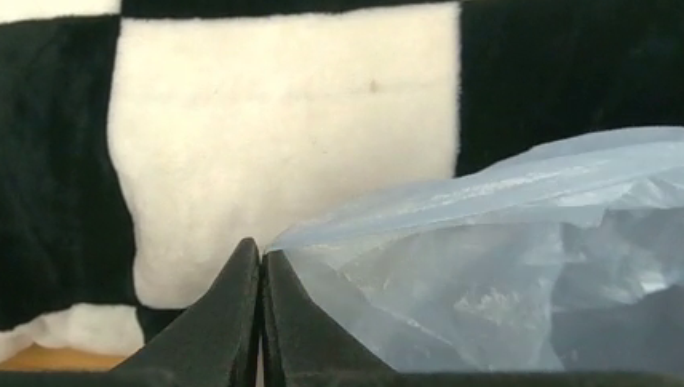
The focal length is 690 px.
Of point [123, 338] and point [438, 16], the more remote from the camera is point [123, 338].
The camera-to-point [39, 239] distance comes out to 0.30m.
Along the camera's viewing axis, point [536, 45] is 0.30m out.
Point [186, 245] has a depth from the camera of 0.30m.
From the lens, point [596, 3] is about 0.31m away.
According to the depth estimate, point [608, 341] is 0.21m from the camera.
